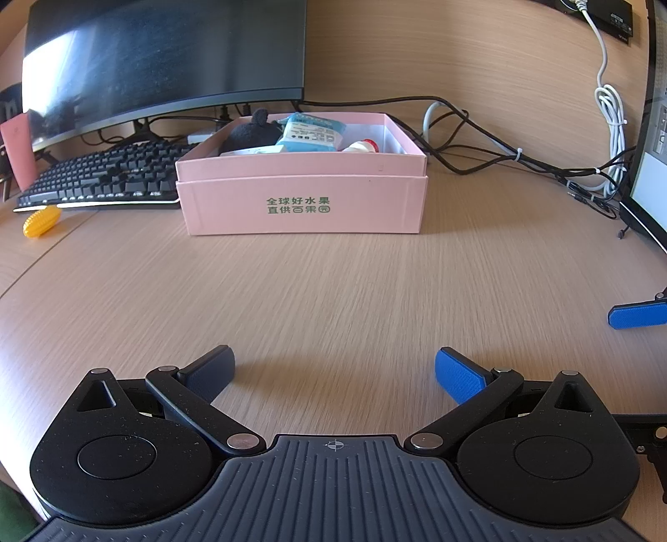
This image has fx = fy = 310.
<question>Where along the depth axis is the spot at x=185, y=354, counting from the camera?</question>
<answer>Depth: 6 inches.</answer>
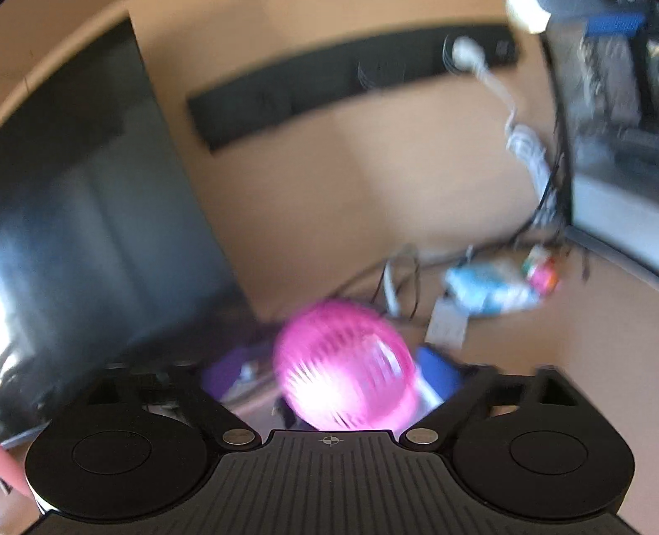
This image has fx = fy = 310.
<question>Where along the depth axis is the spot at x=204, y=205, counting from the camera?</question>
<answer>Depth: 15 inches.</answer>
